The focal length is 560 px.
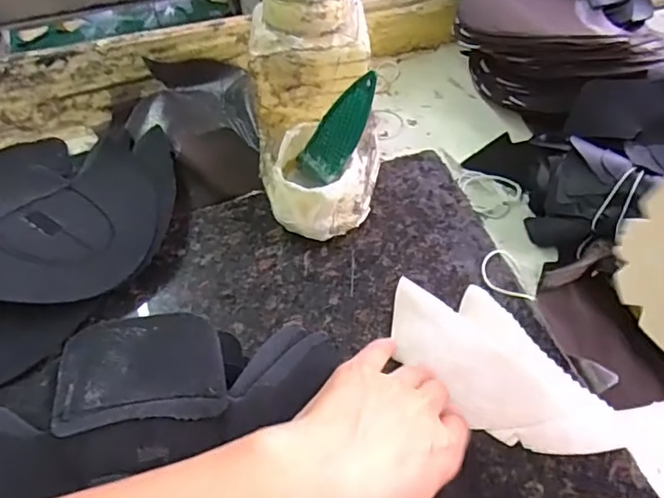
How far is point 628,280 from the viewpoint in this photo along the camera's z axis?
1.078 ft

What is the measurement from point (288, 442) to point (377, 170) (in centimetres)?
32.1

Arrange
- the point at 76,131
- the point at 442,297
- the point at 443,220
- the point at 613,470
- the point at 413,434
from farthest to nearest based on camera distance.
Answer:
the point at 76,131, the point at 443,220, the point at 442,297, the point at 613,470, the point at 413,434

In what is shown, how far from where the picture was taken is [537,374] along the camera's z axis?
15.48 inches

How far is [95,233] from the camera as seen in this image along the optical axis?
46.9cm

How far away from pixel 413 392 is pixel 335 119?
232 millimetres

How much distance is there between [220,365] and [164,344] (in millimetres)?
33

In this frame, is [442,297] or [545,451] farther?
[442,297]

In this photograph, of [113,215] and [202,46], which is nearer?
[113,215]

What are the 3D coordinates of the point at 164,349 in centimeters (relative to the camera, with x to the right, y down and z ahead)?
(-9.1, 5.5, 31.2)

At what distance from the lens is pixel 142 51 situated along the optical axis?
57.2 centimetres

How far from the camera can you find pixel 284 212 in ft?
1.523

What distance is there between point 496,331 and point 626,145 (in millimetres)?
217

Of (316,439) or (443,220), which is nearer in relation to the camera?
(316,439)

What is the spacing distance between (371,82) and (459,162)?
0.194 meters

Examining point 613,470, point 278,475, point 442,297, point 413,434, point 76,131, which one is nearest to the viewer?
point 278,475

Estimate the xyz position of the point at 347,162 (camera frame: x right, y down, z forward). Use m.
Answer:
(0.013, -0.071, 0.459)

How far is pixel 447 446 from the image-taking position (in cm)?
28.4

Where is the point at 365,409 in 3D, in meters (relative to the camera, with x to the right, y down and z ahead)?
(0.016, 0.077, 0.267)

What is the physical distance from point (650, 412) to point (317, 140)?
1.080ft

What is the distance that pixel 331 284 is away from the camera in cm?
45.2

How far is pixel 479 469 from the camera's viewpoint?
364 millimetres

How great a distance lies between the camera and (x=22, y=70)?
0.554 metres
